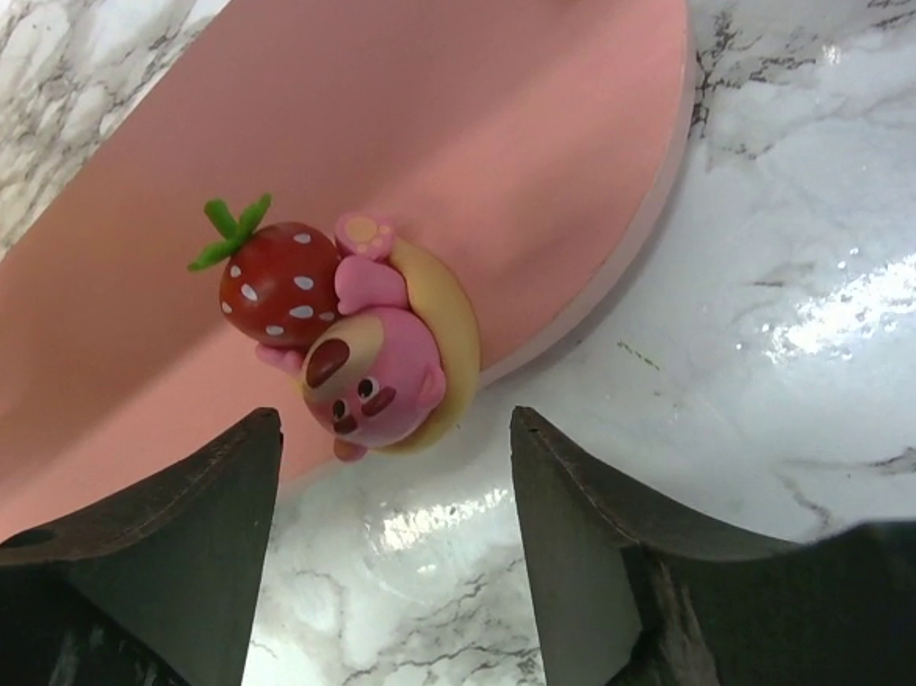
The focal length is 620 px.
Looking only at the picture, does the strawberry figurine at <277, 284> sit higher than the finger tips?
yes

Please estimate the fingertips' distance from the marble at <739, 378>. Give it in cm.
9.0

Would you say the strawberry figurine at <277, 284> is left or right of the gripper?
left

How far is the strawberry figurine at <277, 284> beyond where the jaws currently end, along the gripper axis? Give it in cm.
1.8

